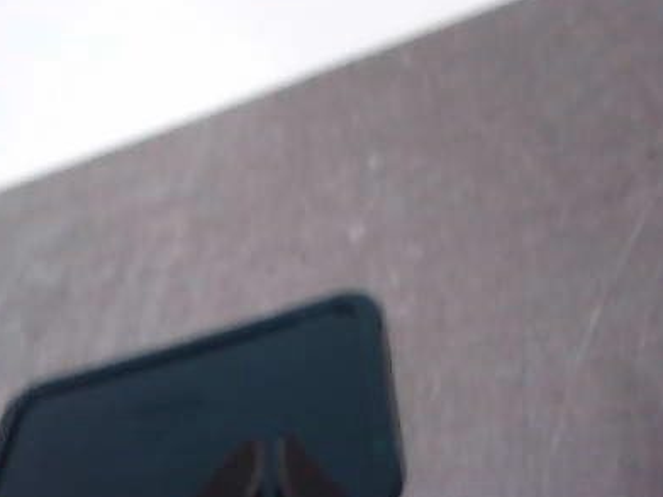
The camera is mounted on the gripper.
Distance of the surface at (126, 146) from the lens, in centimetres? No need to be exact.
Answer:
I'd estimate 80 centimetres.
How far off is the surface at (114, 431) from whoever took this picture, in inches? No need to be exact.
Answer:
18 inches, roughly.
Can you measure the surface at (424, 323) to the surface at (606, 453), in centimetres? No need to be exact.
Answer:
Somewhere around 13 centimetres.
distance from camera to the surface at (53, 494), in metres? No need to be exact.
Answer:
Roughly 0.44 metres from the viewpoint.
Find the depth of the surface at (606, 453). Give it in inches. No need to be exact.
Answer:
I'd say 14 inches.
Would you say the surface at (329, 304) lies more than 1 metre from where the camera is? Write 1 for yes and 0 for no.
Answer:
0
